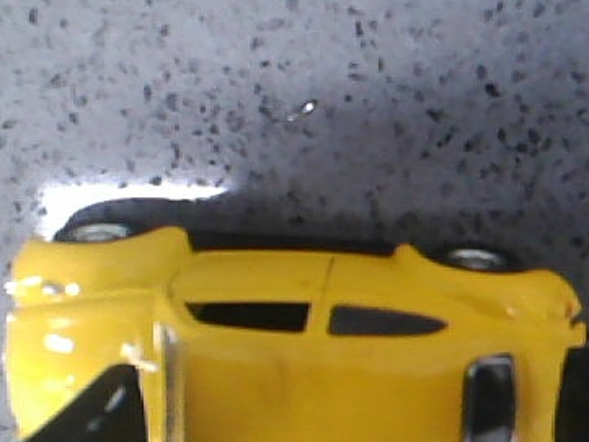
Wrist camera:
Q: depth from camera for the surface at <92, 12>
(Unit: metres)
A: 0.152 metres
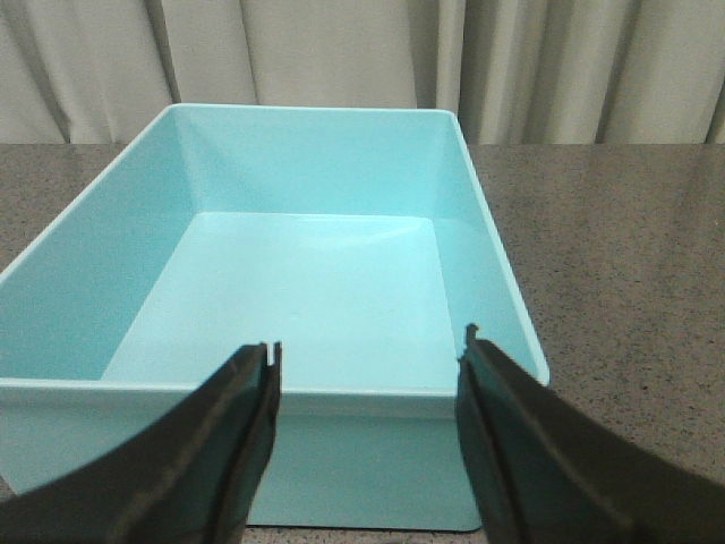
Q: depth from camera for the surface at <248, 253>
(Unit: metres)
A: 0.457 metres
